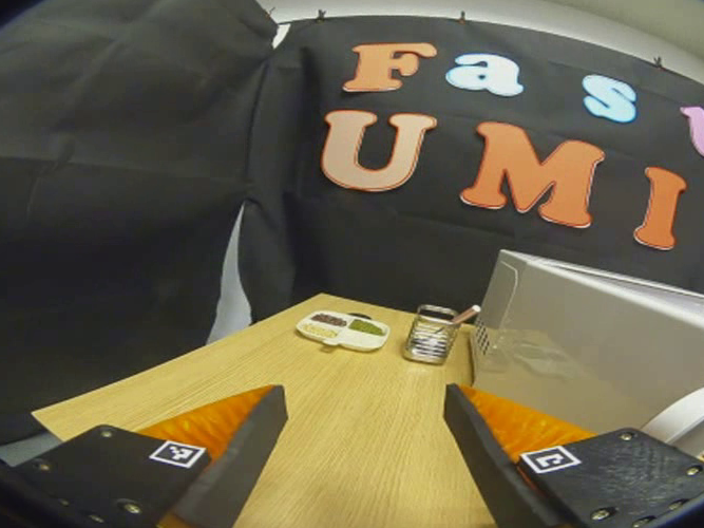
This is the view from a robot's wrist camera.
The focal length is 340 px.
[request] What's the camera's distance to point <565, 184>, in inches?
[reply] Depth: 29.2 in.
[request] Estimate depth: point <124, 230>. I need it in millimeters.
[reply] Its depth is about 692 mm.
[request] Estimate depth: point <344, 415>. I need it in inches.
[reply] The camera is 14.3 in from point <344, 415>.
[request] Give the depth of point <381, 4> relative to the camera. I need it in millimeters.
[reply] It's roughly 896 mm from the lens.
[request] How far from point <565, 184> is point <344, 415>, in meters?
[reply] About 0.816 m.
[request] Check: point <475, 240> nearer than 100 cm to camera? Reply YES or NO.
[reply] YES
